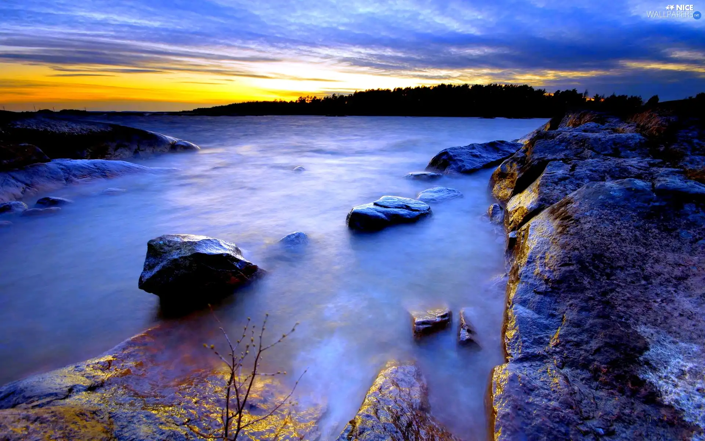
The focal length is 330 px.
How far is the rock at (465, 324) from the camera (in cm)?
308.4
